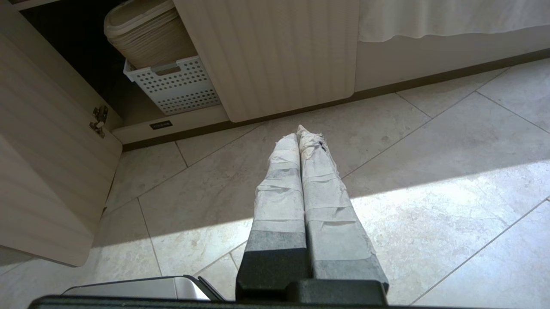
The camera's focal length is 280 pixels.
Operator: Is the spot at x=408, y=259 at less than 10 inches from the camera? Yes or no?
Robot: No.
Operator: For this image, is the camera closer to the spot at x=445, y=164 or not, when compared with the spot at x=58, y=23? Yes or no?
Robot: Yes.
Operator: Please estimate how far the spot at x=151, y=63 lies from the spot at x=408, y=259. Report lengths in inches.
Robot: 33
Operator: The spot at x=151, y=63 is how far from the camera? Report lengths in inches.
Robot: 31
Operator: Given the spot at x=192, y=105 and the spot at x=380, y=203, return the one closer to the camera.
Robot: spot at x=380, y=203
